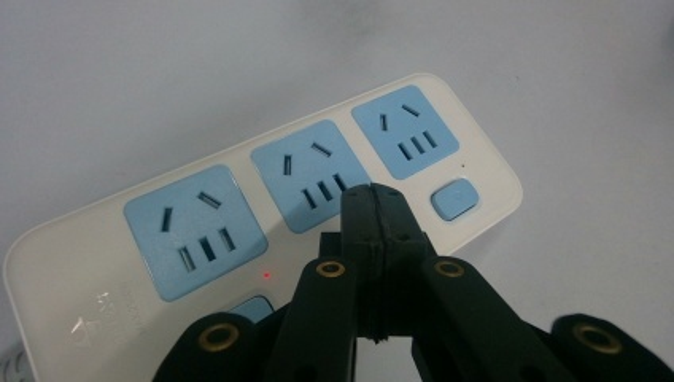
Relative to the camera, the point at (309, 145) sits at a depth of 12.5 cm.
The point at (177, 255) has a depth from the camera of 10.3 cm.
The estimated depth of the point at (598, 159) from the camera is 19.0 cm.
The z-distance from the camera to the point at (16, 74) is 14.7 cm.
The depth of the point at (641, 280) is 16.6 cm.
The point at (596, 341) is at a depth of 5.5 cm.
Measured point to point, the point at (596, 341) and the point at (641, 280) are 15.5 cm apart.
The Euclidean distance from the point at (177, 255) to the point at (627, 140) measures 24.2 cm.
